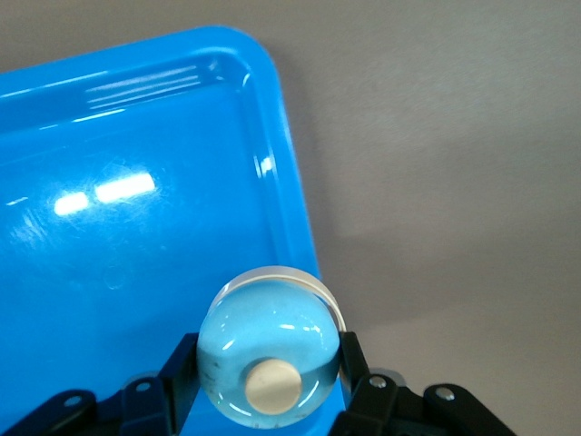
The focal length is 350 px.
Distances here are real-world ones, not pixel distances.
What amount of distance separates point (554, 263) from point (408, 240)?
3.91 inches

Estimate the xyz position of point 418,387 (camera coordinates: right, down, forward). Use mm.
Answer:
(88, 118, 244)

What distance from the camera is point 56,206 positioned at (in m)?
0.23

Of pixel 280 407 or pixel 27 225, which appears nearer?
pixel 280 407

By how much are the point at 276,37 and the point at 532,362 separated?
278mm

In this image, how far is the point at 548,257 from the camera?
232 mm

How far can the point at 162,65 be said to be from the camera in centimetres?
19.7

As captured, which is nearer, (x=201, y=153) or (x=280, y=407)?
(x=280, y=407)

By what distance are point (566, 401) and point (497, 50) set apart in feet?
0.80

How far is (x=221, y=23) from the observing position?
0.22 metres

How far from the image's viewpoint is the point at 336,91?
0.732 feet

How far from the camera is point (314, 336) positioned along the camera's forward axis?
0.13 metres

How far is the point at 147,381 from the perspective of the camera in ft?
0.37

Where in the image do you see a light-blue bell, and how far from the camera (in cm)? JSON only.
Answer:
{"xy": [269, 360], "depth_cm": 12.5}

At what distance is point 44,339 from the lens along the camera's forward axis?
0.24m

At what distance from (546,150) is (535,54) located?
6.1 cm

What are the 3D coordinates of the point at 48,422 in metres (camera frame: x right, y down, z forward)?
(-0.066, 0.055, 0.094)

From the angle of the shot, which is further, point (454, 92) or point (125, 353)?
point (125, 353)
